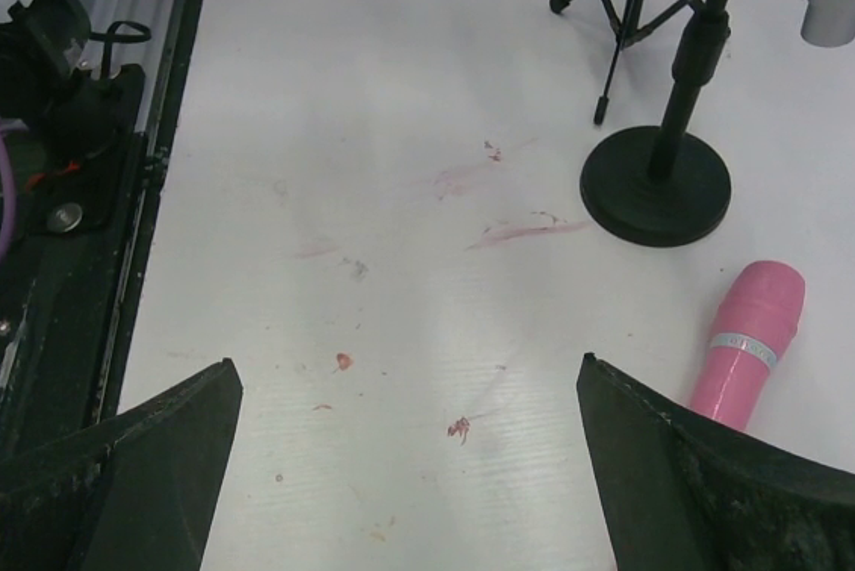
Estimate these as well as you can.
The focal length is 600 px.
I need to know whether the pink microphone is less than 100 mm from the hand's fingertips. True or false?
False.
